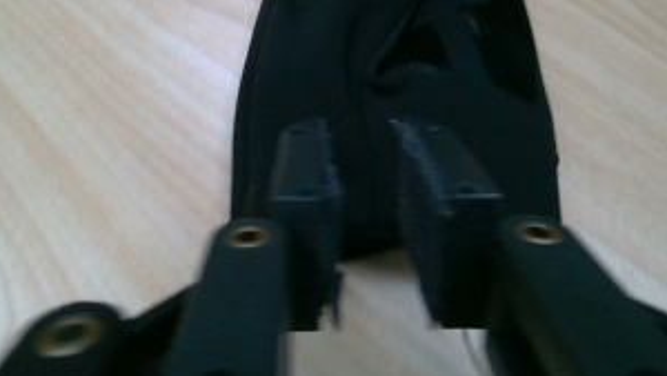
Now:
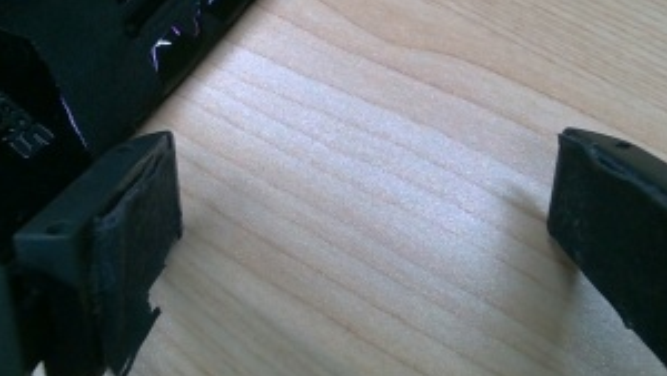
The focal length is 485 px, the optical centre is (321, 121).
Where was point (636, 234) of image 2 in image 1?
on the gripper
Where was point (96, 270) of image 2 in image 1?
on the gripper
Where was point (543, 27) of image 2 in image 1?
[641, 200]
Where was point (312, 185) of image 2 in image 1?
hidden
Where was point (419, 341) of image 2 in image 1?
out of view
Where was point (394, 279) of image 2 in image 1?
out of view
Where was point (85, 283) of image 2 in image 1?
on the gripper
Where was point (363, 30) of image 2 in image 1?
hidden
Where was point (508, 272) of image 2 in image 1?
out of view
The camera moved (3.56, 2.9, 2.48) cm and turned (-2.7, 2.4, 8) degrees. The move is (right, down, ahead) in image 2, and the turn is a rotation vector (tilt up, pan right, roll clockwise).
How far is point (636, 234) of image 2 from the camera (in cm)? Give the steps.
In image 1: it moves with the camera, so can't triangulate
Estimated depth: about 6.9 cm
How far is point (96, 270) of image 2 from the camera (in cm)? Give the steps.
In image 1: it moves with the camera, so can't triangulate
Estimated depth: about 5.9 cm
